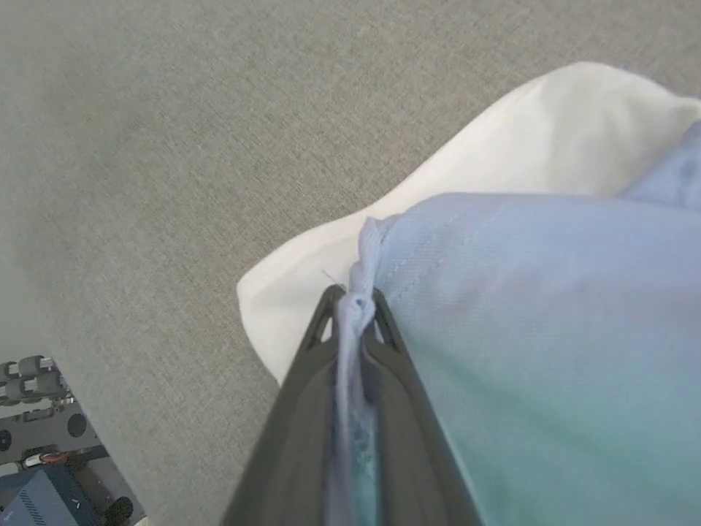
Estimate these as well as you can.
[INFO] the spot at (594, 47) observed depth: 0.158 meters
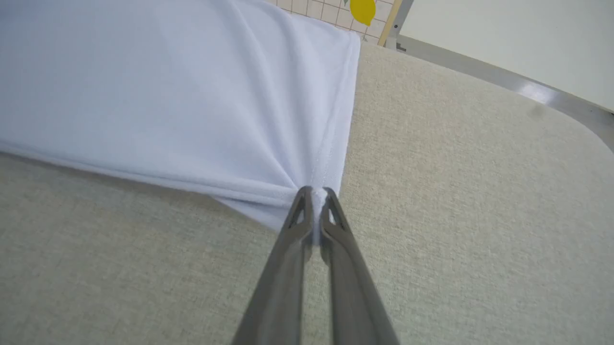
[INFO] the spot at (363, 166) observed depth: 0.191 meters
